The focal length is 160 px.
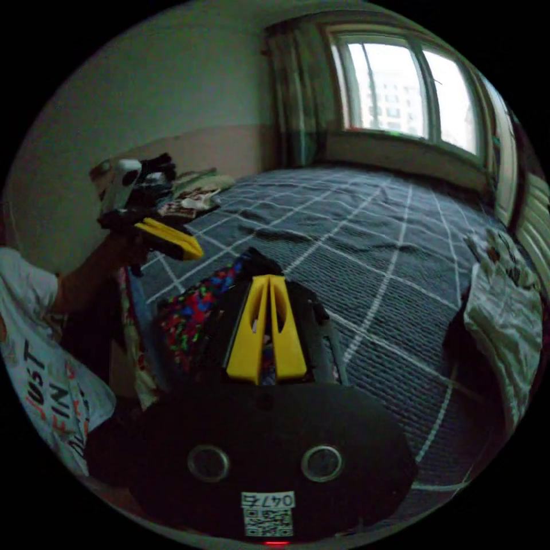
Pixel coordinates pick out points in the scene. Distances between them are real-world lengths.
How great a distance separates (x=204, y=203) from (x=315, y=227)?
0.54 metres

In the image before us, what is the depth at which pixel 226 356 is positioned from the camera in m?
0.06

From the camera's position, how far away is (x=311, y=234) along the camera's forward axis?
0.42m

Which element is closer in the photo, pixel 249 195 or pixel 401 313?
pixel 401 313

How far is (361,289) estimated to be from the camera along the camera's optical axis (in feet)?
0.90

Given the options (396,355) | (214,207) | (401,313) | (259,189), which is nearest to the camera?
(396,355)

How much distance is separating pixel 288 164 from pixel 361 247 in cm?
164.2

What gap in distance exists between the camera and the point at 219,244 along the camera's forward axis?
1.428ft

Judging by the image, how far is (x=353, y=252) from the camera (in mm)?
352

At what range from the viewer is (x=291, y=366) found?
0.204ft

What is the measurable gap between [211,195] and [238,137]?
3.527 ft

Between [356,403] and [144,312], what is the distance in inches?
15.45

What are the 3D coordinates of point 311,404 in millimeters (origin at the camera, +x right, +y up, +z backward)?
(12, -42, -44)

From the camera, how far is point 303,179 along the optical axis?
0.94 meters

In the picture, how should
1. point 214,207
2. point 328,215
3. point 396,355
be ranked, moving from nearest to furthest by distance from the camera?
point 396,355 → point 328,215 → point 214,207

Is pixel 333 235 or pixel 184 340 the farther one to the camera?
pixel 333 235

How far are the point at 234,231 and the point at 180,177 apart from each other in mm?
912

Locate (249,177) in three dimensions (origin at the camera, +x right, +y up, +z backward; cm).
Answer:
(-24.4, 91.3, -126.4)

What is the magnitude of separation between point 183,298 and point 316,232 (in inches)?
14.16

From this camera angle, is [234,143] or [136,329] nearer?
[136,329]

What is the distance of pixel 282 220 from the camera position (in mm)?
502

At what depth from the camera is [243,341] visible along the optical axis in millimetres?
71

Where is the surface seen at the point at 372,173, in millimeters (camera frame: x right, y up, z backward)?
(820, 911, -1054)
